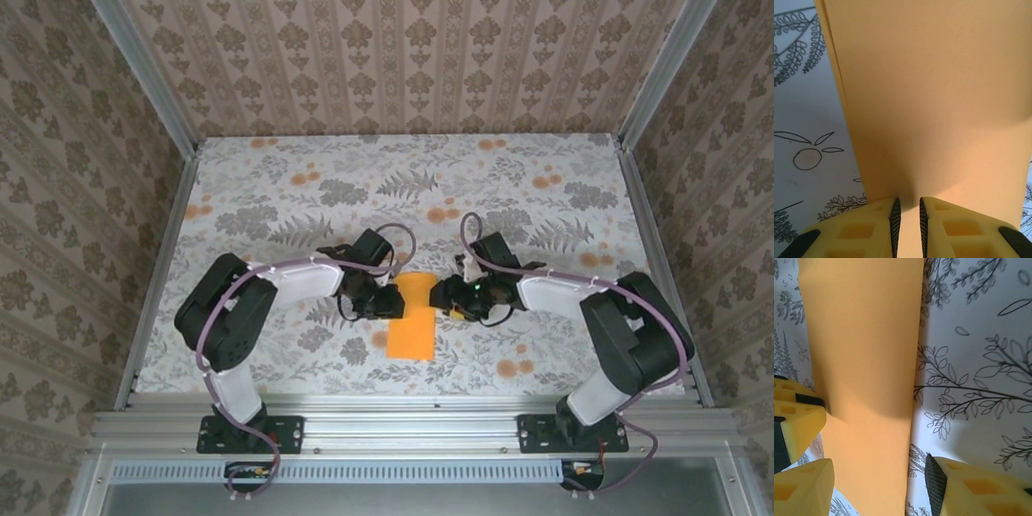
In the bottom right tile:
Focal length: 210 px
Question: What about the paper strip at pixel 864,354, within 3 inches of the jaw tips?
Answer: yes

